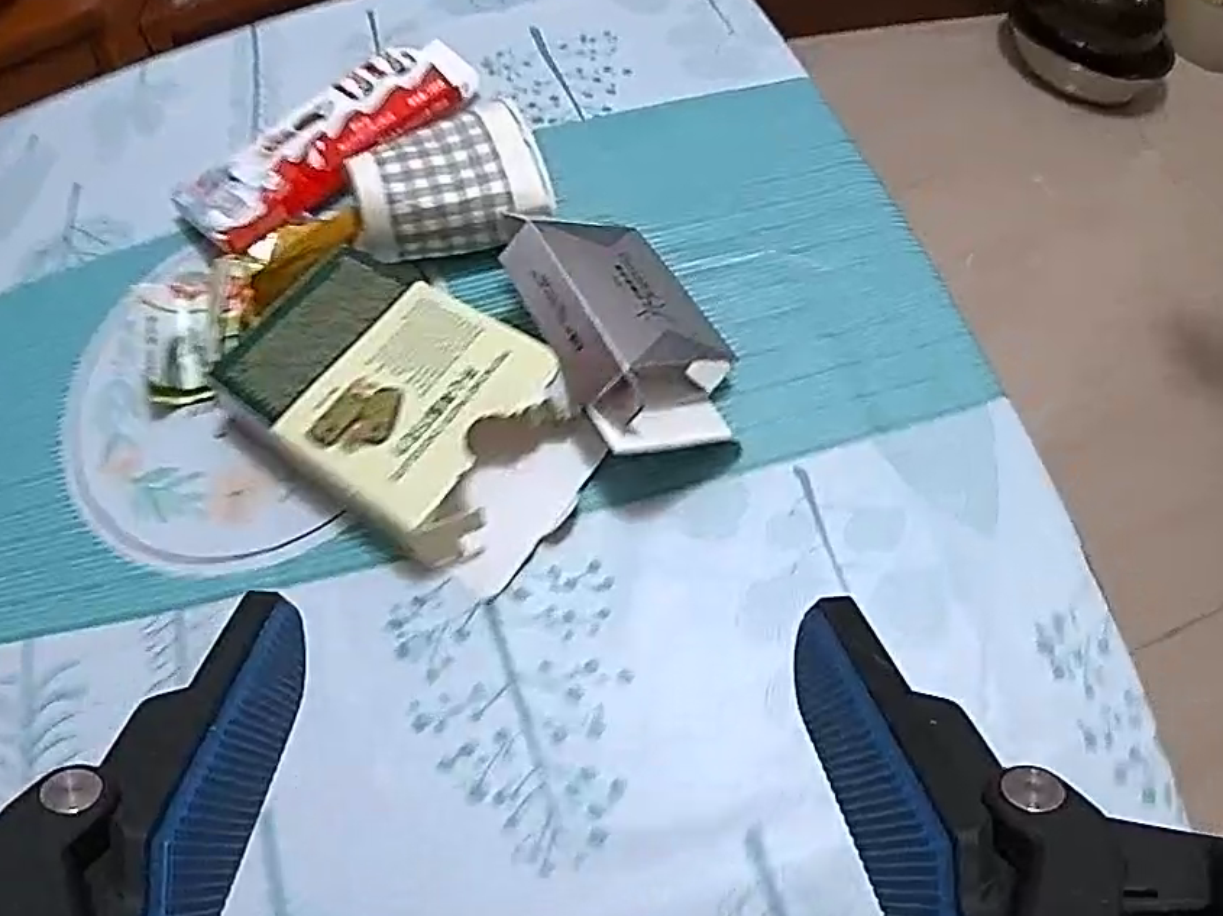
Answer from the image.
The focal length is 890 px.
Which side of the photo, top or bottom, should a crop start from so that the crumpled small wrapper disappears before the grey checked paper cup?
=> bottom
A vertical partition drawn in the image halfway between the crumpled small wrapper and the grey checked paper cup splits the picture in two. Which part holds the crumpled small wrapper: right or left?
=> left
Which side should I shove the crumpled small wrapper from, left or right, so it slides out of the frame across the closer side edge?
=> right
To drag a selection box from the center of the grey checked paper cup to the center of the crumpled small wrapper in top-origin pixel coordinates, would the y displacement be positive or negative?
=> positive
